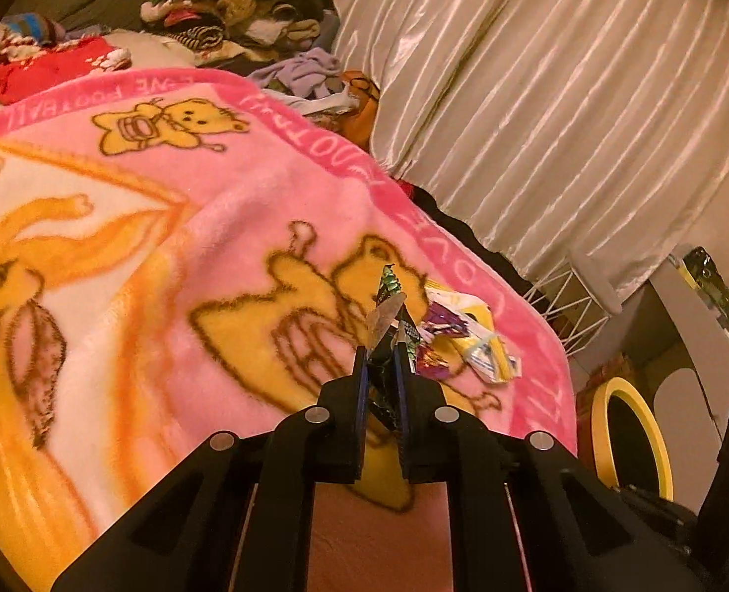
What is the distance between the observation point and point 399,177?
4.596ft

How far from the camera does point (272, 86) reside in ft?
3.398

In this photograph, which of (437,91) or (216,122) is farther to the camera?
(437,91)

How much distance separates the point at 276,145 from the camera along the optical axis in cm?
32.9

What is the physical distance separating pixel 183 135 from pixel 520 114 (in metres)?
1.281

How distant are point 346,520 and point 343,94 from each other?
1.418m

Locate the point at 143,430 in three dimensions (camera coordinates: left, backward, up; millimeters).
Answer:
(97, -98, -60)

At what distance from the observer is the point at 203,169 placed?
250 mm

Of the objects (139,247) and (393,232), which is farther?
(393,232)

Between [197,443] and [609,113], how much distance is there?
1.514 m

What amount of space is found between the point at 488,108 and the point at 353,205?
120.2cm

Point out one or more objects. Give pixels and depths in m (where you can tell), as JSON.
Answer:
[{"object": "bin", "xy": [630, 440]}, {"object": "pink cartoon blanket", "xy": [178, 217], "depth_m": 0.198}, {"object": "dark green snack wrapper", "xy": [389, 316], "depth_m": 0.128}]

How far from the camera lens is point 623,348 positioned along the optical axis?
113.9 centimetres

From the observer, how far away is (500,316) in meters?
0.305

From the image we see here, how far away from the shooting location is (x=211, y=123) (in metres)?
0.318

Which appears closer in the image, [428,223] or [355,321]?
[355,321]

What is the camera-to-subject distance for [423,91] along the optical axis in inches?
43.22

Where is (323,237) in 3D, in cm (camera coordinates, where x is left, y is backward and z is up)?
(3.5, -25.3, 4.9)
